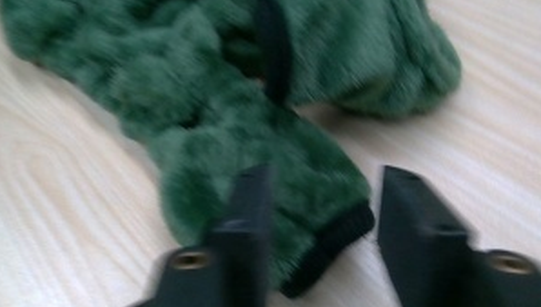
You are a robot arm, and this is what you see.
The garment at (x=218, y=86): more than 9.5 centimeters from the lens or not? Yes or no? Yes
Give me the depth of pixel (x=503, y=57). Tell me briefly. Close to 19.7 centimeters.
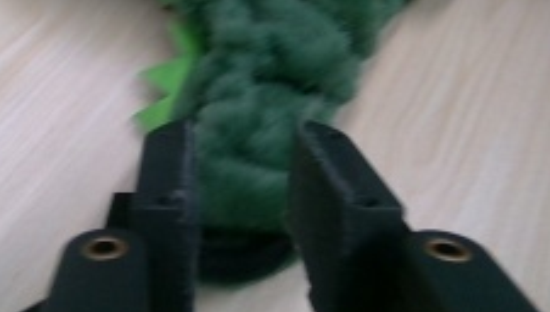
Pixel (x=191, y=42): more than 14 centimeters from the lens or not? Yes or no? Yes
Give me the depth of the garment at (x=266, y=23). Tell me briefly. Close to 19.2 centimeters.
